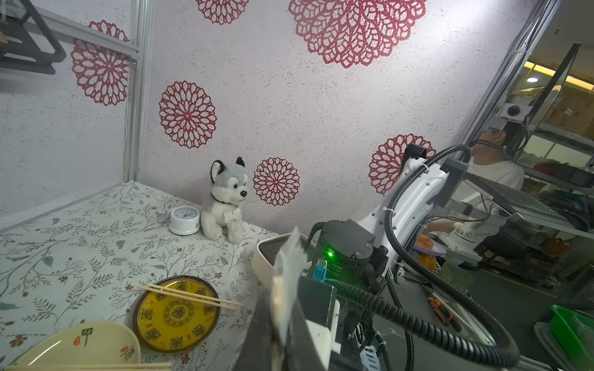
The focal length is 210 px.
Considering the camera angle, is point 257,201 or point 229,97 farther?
point 257,201

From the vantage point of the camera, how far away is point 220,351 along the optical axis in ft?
1.22

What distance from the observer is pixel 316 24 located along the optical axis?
1.924ft

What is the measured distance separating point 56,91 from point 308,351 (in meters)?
0.73

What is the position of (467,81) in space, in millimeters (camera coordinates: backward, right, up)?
(-583, 519, 268)

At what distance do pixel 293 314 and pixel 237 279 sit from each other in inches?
19.73

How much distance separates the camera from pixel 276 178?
28.86 inches

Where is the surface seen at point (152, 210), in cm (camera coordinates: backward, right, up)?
(-65.7, -41.0, -7.9)

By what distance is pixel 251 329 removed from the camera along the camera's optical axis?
6.8cm

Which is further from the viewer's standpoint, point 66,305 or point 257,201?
point 257,201

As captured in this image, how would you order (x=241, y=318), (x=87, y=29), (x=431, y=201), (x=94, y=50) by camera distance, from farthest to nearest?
1. (x=94, y=50)
2. (x=87, y=29)
3. (x=241, y=318)
4. (x=431, y=201)

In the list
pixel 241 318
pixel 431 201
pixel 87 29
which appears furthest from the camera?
pixel 87 29

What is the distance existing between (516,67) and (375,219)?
24.76 inches

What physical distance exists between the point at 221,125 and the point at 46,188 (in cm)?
46.7

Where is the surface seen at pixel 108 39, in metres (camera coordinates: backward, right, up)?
(-0.545, -0.456, 0.356)

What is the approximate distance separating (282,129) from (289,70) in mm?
162

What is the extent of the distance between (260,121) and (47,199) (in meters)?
0.59

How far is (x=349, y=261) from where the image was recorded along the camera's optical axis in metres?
0.21

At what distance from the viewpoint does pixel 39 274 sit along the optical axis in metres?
0.39

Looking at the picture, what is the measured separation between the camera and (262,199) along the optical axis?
765 millimetres

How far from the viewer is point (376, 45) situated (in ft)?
1.92

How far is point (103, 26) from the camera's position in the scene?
0.54m

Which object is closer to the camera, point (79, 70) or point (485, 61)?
point (79, 70)
